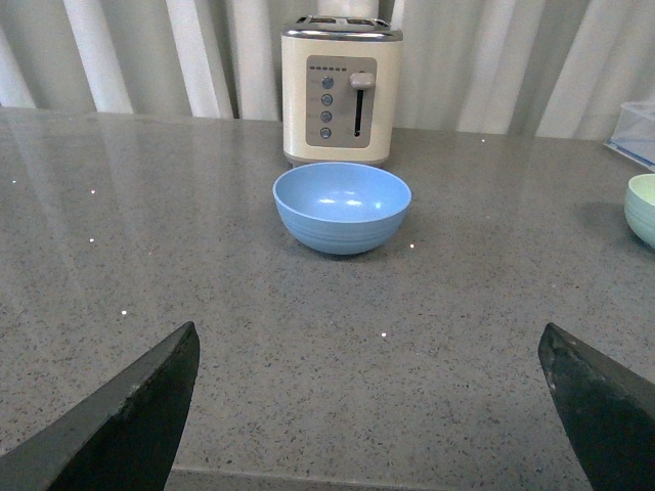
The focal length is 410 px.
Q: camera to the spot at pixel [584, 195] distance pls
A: Around 54.6 centimetres.
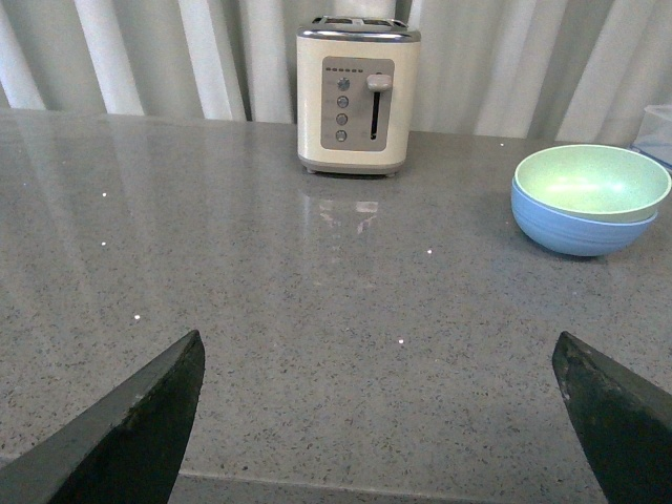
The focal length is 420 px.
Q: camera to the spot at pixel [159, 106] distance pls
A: Around 82.6 centimetres.
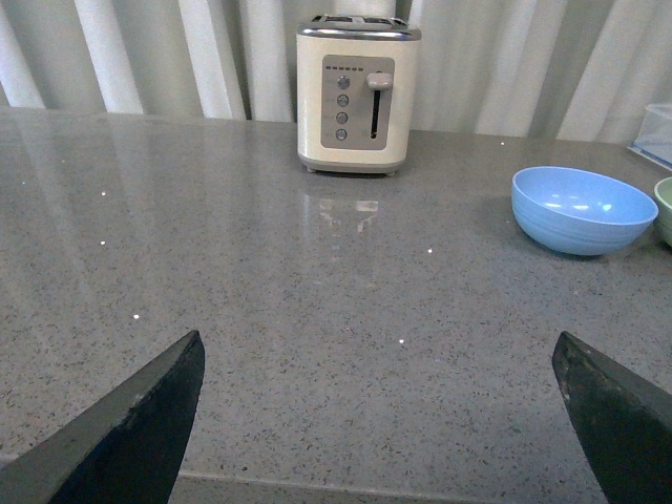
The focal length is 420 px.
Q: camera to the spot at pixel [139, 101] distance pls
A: Around 81.2 centimetres.
